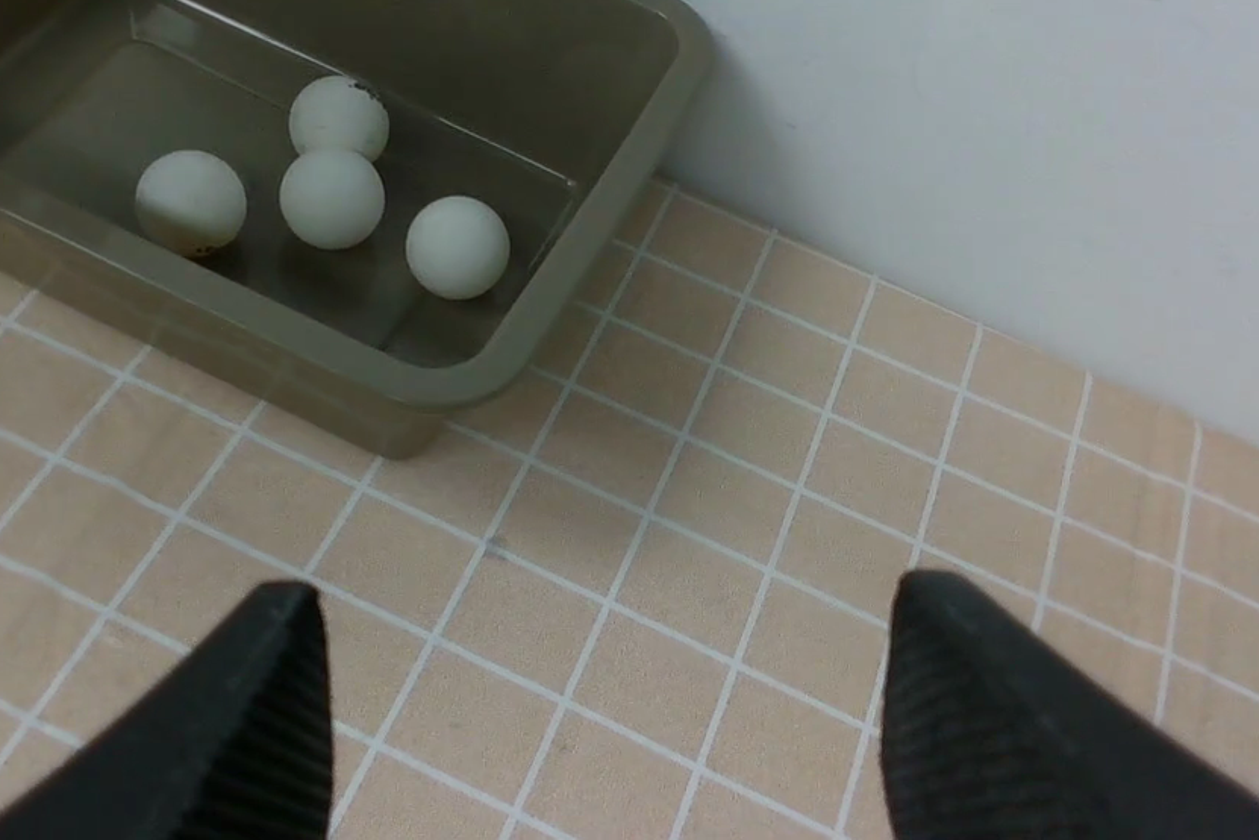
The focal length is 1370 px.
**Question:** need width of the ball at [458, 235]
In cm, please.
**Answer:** 4.0cm.

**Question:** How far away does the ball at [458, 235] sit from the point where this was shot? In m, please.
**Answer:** 0.524m.

